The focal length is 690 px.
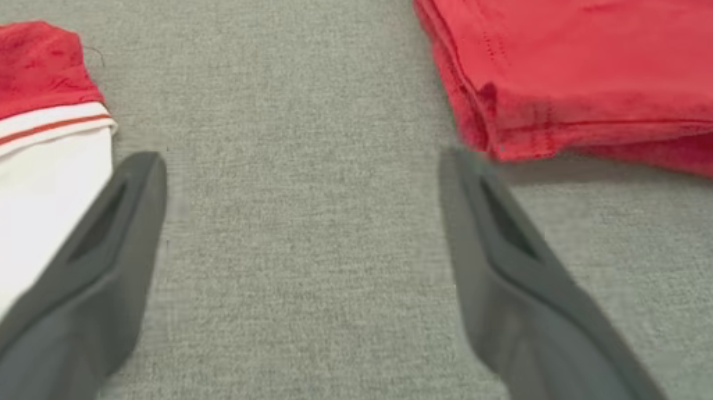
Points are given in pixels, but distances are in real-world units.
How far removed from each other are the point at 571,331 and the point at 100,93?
0.830 ft

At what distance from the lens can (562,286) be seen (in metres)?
0.088

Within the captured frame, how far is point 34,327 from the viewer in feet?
0.248

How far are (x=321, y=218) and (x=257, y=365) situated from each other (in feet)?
0.191

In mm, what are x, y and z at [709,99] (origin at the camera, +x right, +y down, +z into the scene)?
(117, -34, 239)

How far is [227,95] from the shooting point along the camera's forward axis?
0.943 ft

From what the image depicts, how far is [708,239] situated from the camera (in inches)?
9.67

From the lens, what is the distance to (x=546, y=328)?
0.274 ft

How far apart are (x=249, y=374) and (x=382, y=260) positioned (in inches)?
2.28

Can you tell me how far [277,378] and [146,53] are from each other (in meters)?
0.175

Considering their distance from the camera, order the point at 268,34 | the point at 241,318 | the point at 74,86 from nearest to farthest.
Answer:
the point at 241,318, the point at 74,86, the point at 268,34

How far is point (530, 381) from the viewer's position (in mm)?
83

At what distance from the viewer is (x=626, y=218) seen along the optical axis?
0.250 metres

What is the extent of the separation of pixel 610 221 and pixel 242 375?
0.444 feet

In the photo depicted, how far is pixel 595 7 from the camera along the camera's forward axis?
0.285 metres

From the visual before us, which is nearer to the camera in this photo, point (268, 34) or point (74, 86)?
point (74, 86)

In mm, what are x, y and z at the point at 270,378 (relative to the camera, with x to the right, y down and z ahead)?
(-25, 52, 207)

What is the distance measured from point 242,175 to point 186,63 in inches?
3.08

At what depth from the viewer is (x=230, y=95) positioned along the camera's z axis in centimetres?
28.8

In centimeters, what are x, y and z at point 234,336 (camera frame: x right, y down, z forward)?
(-3.8, 4.2, 21.4)

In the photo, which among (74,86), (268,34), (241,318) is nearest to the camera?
(241,318)

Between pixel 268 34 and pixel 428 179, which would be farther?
pixel 268 34
